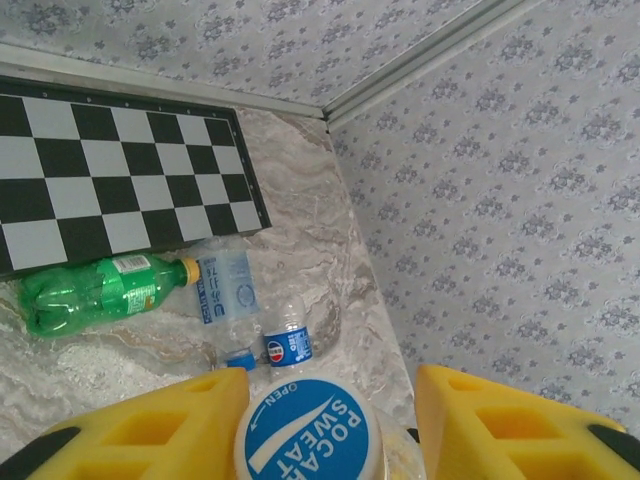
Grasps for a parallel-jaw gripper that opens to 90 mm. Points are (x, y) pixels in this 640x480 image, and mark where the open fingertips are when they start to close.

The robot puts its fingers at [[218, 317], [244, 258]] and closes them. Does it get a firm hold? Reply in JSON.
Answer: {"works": false, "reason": "too_narrow"}

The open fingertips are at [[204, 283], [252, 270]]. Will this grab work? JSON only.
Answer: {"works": true}

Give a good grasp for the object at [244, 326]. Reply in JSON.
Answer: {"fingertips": [[201, 289], [260, 284]]}

